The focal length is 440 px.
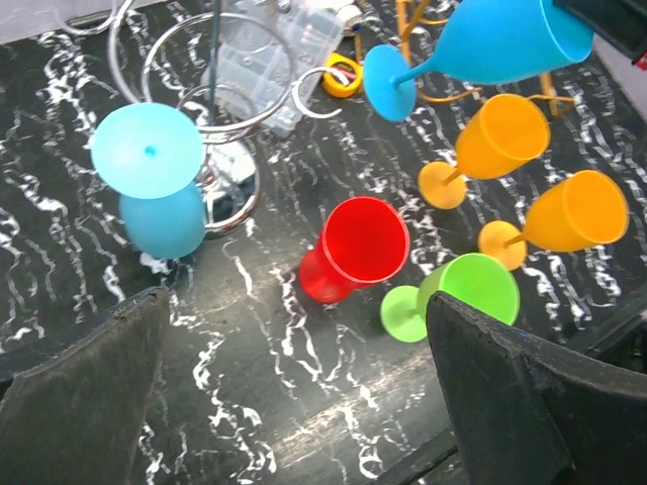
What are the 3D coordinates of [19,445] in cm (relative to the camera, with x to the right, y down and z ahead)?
(-5.1, 3.4, 6.9)

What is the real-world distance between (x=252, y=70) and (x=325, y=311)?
1.096 feet

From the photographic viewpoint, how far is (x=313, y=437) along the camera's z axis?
0.511 m

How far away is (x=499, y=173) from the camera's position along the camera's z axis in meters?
0.527

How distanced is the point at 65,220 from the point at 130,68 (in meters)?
0.228

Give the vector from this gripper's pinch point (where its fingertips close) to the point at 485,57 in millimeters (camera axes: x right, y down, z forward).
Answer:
(129, -156, 179)

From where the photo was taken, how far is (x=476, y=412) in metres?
0.109

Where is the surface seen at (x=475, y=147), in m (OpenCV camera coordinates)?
(0.173, -0.109, 0.506)

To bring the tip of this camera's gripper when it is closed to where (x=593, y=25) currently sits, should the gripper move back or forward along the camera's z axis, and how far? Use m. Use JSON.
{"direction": "forward", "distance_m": 0.157}

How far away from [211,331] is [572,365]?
0.473 metres

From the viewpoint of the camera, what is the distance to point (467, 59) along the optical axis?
13.46 inches

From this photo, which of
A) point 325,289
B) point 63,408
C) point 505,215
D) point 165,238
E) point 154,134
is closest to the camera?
point 63,408

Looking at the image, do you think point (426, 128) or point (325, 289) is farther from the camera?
point (426, 128)

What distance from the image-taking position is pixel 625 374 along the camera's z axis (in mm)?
81

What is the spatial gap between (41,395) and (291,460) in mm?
478

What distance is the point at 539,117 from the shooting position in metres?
0.507

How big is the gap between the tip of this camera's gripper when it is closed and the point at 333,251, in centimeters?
35.1

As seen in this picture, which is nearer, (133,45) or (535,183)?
(133,45)

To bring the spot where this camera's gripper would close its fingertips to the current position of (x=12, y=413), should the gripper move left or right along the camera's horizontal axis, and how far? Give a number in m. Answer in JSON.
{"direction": "left", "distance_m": 0.041}

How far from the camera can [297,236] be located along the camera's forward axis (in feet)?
1.882

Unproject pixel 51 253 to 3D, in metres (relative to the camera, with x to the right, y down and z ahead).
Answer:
(-0.318, 0.012, 0.492)

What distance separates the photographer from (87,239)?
506 millimetres

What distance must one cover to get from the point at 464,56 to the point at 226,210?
32.4 cm

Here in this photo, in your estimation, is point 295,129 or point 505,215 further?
point 505,215

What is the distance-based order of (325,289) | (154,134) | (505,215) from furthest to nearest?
(505,215)
(325,289)
(154,134)

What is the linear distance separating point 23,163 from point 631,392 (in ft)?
2.025

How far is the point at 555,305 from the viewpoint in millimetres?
642
